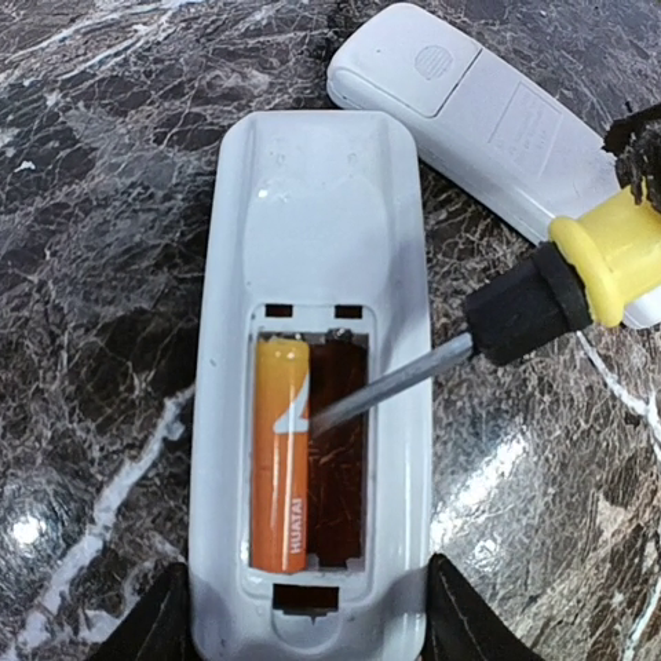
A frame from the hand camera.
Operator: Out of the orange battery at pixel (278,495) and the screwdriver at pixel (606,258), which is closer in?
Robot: screwdriver
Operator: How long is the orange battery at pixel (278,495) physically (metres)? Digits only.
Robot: 0.043
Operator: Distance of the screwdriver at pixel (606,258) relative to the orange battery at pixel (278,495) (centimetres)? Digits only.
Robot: 6.6
